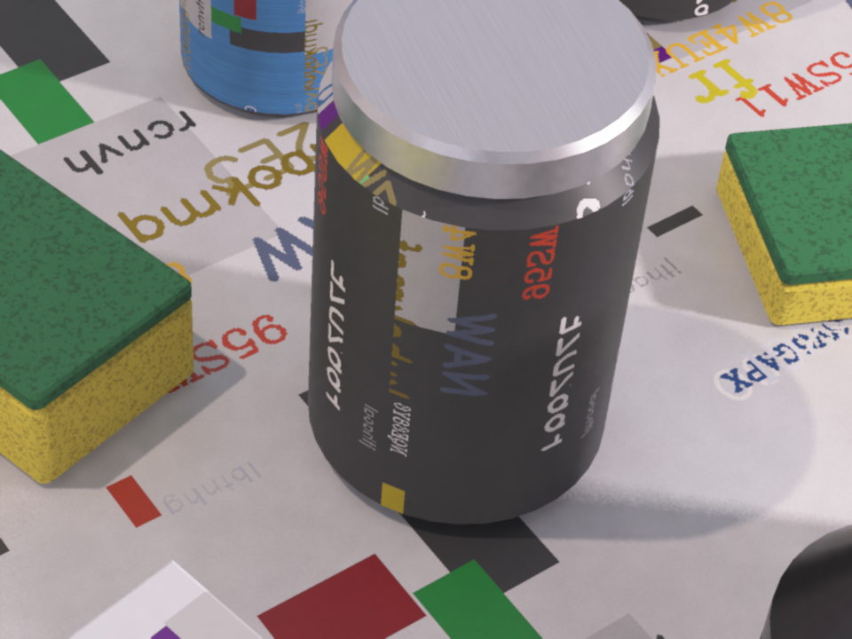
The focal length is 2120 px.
Question: Estimate depth: the spot at pixel (789, 482). No need to be exact. Reply in plain English.
Answer: Looks like 607 mm.

Question: How distant is the spot at pixel (242, 91) from the jar located at (475, 246)? No need to be exact. Reply in plain English.
Answer: Best guess: 207 mm.

Question: The spot at pixel (139, 57) is how far from the spot at pixel (638, 53)? No need to be exact. Reply in plain English.
Answer: The distance is about 251 mm.

